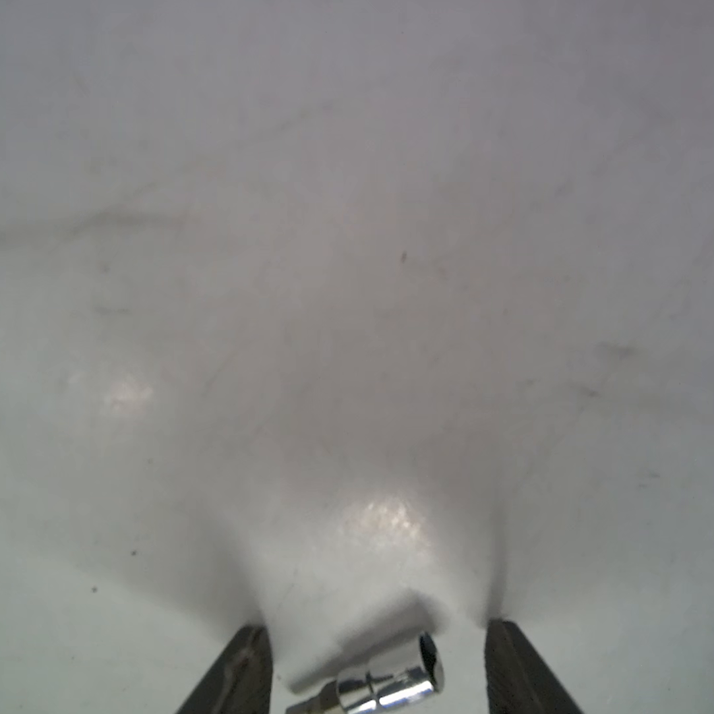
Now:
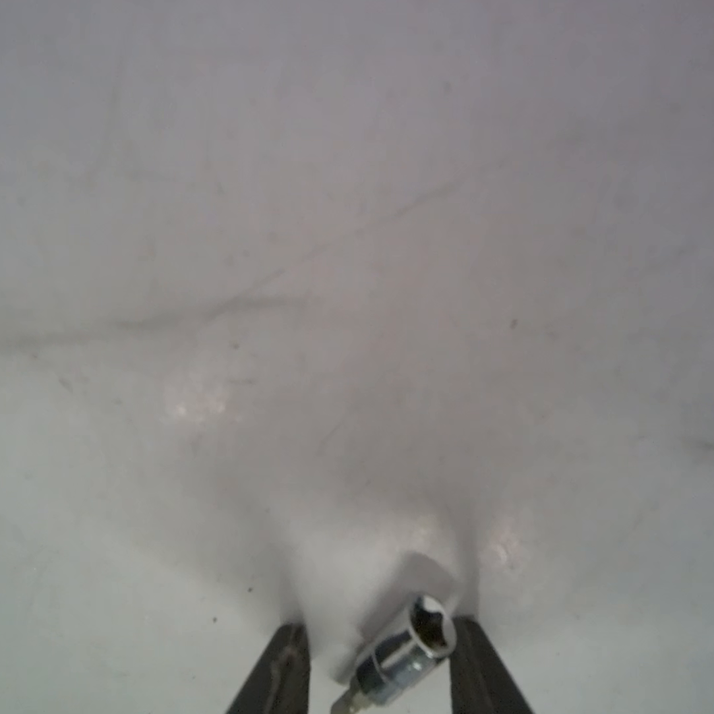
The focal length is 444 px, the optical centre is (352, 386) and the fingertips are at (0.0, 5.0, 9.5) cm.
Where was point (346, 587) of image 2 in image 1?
[241, 550]
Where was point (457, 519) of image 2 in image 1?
[354, 472]
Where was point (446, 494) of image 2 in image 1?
[341, 446]
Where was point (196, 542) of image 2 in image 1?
[68, 500]
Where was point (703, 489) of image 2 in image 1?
[588, 437]
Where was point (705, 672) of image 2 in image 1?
[596, 623]
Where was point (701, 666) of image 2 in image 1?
[592, 618]
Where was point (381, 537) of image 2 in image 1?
[275, 493]
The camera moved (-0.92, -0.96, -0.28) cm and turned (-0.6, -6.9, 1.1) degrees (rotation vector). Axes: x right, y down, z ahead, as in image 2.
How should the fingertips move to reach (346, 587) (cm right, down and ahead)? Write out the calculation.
Same point in image 1: (241, 550)
Lens distortion: small
With the camera's turn undone = (241, 550) rotated by (0.6, 6.9, -1.1) degrees = (300, 543)
Parallax in x = 300 - 346 = -46 px
Pixels from centre = 300 - 352 = -52 px
Depth = (focal length × move right - pixels from centre × move ahead) / parallax = (444 × (-0.92) - (-52) × (-0.28)) / (-46) = (-408.48 - 14.56) / (-46) = -423.04 / (-46) = 9.2 cm
Right of the camera ≈ -0.1 cm
Down from the camera ≈ 3.9 cm
Offset = (right, down, depth) - fingertips = (-0.1, 3.9, 9.2) - (0.0, 5.0, 9.5) = (-0.1, -1.1, -0.3) cm
Between the fingers? maybe
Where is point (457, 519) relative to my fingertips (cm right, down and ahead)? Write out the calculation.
Same point in image 1: (354, 472)
Lens distortion: small
With the camera's turn undone = (354, 472) rotated by (0.6, 6.9, -1.1) degrees = (409, 467)
Parallax in y = 467 - 519 = -52 px
Pixels from centre = 467 - 386 = 81 px
Depth = (focal length × move down - pixels from centre × move ahead) / parallax = (444 × (-0.96) - 81 × (-0.28)) / (-52) = (-426.24 - (-22.68)) / (-52) = -403.56 / (-52) = 7.8 cm
Right of the camera = (x - centre x) × depth / focal length = (457 - 352) × 7.8 / 444 = 1.8 cm
Down from the camera = (y - centre y) × depth / focal length = (519 - 386) × 7.8 / 444 = 2.3 cm
Offset = (right, down, depth) - fingertips = (1.8, 2.3, 7.8) - (0.0, 5.0, 9.5) = (1.8, -2.7, -1.7) cm
Between the fingers? no
